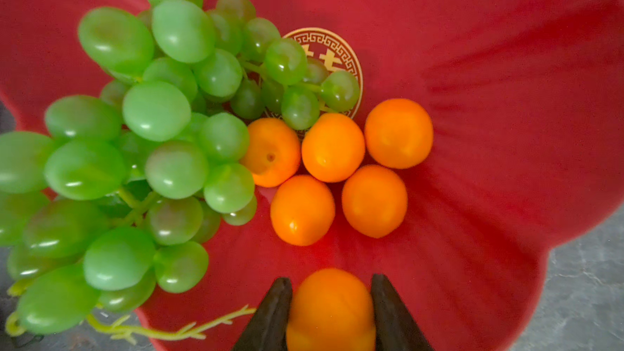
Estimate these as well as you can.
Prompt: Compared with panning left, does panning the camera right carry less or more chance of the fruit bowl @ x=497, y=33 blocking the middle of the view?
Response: more

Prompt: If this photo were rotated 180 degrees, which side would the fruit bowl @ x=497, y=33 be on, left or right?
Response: left

